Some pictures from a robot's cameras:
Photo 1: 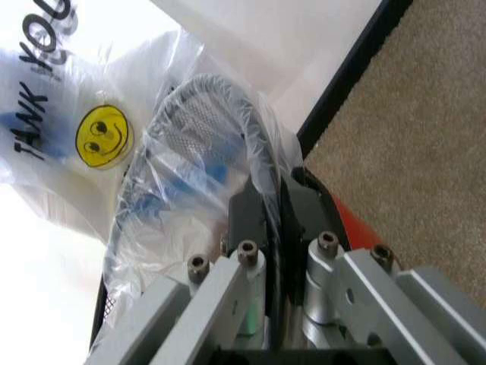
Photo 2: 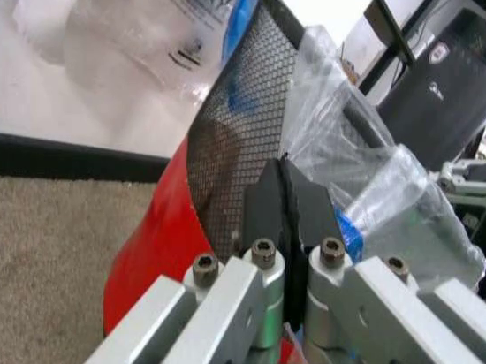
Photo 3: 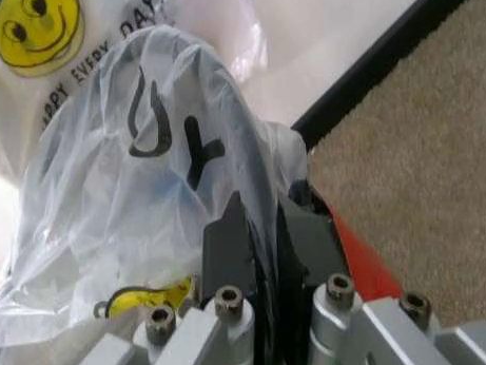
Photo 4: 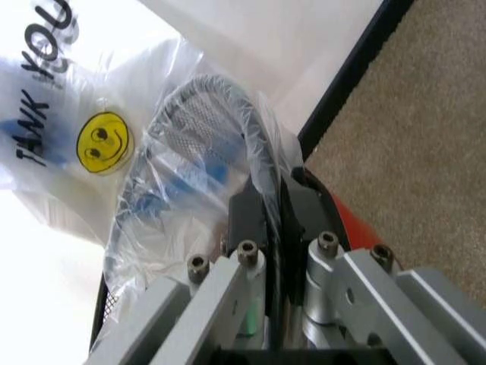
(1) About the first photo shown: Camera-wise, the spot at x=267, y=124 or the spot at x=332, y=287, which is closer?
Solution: The spot at x=332, y=287
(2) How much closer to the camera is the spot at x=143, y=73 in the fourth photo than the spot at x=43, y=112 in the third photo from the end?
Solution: 8 cm
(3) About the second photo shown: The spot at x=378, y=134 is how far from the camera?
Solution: Approximately 13 cm
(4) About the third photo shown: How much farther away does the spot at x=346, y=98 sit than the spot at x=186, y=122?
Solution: Approximately 38 cm
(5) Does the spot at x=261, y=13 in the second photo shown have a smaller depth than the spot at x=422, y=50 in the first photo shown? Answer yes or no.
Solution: Yes
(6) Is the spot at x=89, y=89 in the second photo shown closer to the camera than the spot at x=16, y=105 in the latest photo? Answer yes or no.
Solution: No
